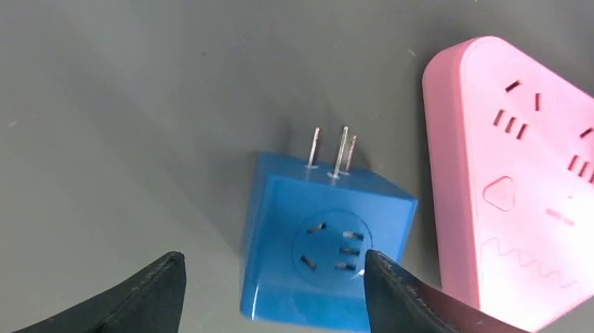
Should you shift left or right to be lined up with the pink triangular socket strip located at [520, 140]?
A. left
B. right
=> B
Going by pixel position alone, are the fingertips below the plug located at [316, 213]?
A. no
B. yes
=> B
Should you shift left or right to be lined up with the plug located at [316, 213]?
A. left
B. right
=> B
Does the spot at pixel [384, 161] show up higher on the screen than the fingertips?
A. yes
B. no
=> A
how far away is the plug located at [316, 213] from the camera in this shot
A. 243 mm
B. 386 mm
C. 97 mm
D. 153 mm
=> D
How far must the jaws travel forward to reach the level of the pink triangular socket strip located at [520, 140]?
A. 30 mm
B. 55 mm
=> B
